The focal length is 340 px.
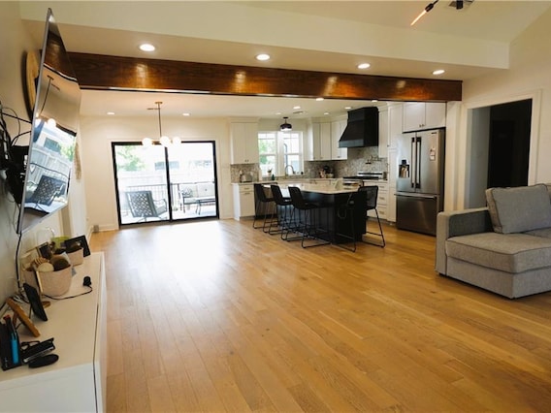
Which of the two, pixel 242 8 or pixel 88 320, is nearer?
pixel 88 320

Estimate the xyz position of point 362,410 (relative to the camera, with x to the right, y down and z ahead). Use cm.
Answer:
(45, 106, 180)

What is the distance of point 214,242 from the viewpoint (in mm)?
5764

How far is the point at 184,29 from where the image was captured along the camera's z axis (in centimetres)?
278

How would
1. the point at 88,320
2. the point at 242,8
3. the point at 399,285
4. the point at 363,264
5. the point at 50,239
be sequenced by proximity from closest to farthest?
the point at 88,320
the point at 50,239
the point at 242,8
the point at 399,285
the point at 363,264

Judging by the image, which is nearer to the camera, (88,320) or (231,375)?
(88,320)

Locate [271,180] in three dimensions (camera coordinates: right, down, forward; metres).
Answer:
(-0.12, -0.65, 8.67)

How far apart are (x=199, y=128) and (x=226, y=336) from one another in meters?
6.19

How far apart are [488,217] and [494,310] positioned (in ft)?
4.07

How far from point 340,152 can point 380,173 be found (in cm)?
135

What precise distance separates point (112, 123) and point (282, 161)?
409 cm

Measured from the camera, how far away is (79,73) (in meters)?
3.02

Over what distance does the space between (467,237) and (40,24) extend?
4.13 metres

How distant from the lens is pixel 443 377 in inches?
81.2

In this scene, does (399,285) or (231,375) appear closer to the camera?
(231,375)

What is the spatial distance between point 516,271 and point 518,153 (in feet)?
12.2

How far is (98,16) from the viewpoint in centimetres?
251

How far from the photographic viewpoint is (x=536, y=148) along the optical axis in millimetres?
4337

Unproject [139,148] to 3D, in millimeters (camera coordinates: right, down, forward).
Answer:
(-3061, -1294, 7570)

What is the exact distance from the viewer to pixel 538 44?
4106 mm

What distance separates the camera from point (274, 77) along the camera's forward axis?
12.6 feet

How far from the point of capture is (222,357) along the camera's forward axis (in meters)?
2.31

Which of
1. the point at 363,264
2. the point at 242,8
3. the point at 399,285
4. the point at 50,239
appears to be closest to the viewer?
the point at 50,239
